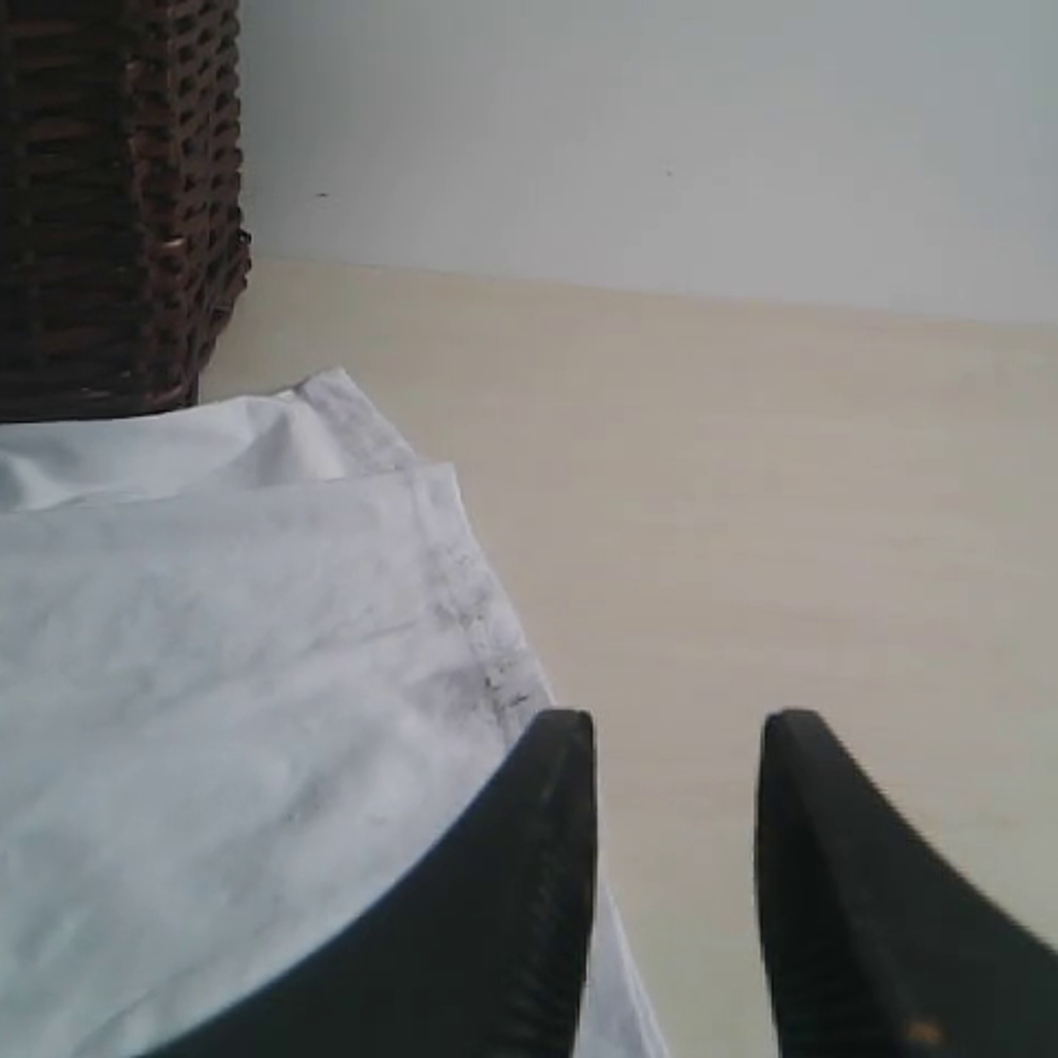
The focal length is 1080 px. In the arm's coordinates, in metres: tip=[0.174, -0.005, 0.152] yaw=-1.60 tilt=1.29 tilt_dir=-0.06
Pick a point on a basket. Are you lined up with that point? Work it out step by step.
Basket: at (106, 197)
Going straight down, the gripper lands: below the image
Offset right in the image ≈ -0.201 m
Offset up in the image ≈ 0.322 m
Image right, in the arm's axes = (cos(yaw), sin(yaw)) = (cos(-1.60), sin(-1.60)) = (-0.029, -1.000)
Image up, in the arm's axes = (-sin(yaw), cos(yaw)) = (1.000, -0.029)
Move = offset right × image right + offset up × image up = -0.201 × (-0.029, -1.000) + 0.322 × (1.000, -0.029) = (0.328, 0.192) m
Goal = tip + move = (0.174, -0.005) + (0.328, 0.192) = (0.502, 0.187) m
Distance to move = √(0.328² + 0.192²) = 0.380 m
Lined up (within 0.02 m)? 0.380 ≥ 0.02, so no
